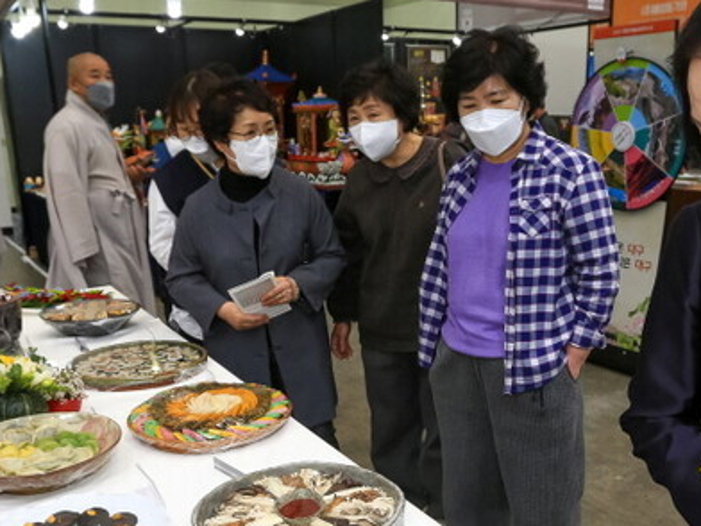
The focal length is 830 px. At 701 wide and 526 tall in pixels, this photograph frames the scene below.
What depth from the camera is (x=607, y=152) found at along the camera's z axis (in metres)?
4.71

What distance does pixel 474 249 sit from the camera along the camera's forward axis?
2.19m

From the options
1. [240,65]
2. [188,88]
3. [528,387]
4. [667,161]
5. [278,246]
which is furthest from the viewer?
[240,65]

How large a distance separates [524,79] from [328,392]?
3.85ft

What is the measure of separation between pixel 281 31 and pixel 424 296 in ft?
16.9

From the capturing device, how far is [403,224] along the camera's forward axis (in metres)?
2.75

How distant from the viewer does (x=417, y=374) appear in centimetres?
289

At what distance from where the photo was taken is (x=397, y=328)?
281 centimetres

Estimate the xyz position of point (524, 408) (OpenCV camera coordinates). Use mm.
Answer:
(459, 383, 2107)

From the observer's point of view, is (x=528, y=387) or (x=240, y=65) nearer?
(x=528, y=387)

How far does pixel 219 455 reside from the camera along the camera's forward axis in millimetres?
1771

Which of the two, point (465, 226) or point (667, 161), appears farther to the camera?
point (667, 161)

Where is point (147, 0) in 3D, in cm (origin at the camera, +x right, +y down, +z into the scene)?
(-222, -285, 995)

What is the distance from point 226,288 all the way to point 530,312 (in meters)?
1.04

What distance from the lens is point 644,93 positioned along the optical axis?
4.48 meters

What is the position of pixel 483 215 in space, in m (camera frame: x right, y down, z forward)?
(0.35, -0.12, 2.19)

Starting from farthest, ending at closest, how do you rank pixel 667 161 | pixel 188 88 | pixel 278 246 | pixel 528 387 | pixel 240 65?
pixel 240 65, pixel 667 161, pixel 188 88, pixel 278 246, pixel 528 387

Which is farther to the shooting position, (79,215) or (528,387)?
(79,215)

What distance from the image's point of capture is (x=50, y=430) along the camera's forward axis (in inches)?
71.8

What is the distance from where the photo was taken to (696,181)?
4.32 meters

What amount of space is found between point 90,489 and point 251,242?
1117 millimetres

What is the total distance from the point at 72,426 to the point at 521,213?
116cm

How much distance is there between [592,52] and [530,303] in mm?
3328
